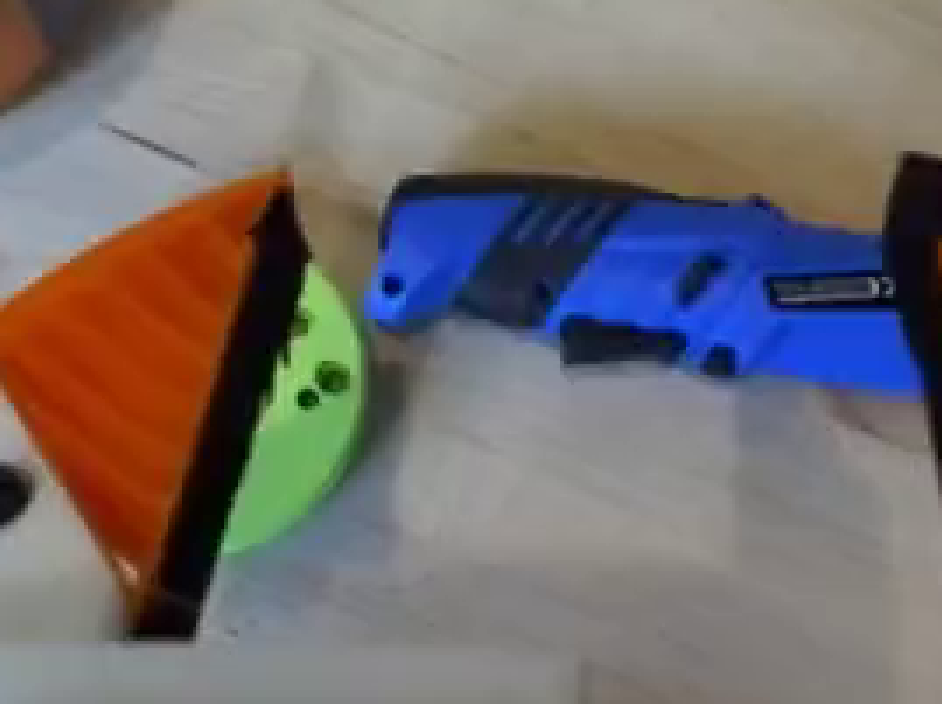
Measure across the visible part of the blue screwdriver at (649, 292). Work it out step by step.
Actual size: about 4.9 cm
Edges: (642, 360), (661, 194)
Size in pixels = sqrt((661 - 642)^2 + (360 - 194)^2) = 167 px
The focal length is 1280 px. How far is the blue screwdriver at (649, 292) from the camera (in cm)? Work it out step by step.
Distance from the camera = focal length * actual size / size in pixels = 1280 * 4.9 / 167 = 37.6 cm
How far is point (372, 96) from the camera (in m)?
0.404
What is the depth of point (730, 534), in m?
0.374
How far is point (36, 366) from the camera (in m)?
0.138
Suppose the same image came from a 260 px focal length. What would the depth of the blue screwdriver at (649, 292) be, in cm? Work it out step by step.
Distance from the camera = focal length * actual size / size in pixels = 260 * 4.9 / 167 = 7.6 cm
